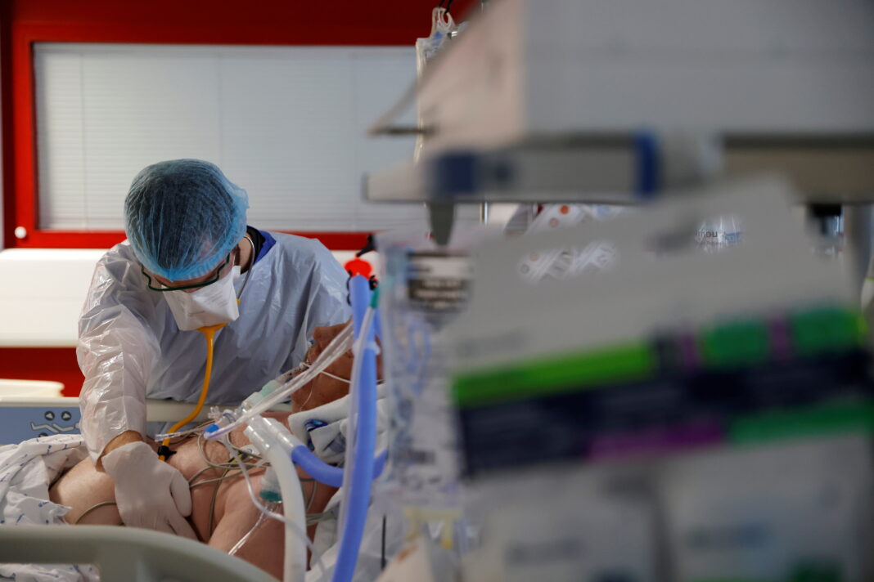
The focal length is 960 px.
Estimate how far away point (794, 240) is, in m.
0.802
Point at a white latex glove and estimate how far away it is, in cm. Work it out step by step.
Position in the image: (149, 490)
Edge pixels: (114, 450), (191, 539)
Apparent span = √((191 − 114)² + (539 − 450)²) = 118 px
Physical span ≈ 20.4 cm
Distance from the camera = focal length × physical span / apparent span = 960 × 20.4 / 118 = 166.0 cm
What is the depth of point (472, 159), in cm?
83.7
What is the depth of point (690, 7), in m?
0.841
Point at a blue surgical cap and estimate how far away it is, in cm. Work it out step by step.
Position in the image: (183, 217)
Edge pixels: (132, 248), (236, 185)
Apparent span = √((236 − 132)² + (248 − 185)²) = 122 px
Physical span ≈ 23.6 cm
Distance from the camera = focal length × physical span / apparent span = 960 × 23.6 / 122 = 185.7 cm
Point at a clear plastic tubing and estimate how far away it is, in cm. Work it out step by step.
Position in the image: (290, 386)
Edge pixels: (207, 438), (350, 338)
Apparent span = √((350 − 207)² + (438 − 338)²) = 174 px
Physical span ≈ 26.0 cm
Distance from the camera = focal length × physical span / apparent span = 960 × 26.0 / 174 = 143.4 cm
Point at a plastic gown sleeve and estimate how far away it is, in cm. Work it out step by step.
Position in the image: (114, 351)
Edge pixels: (95, 460), (123, 243)
Apparent span = √((123 − 95)² + (460 − 243)²) = 219 px
Physical span ≈ 44.3 cm
Distance from the camera = focal length × physical span / apparent span = 960 × 44.3 / 219 = 194.2 cm
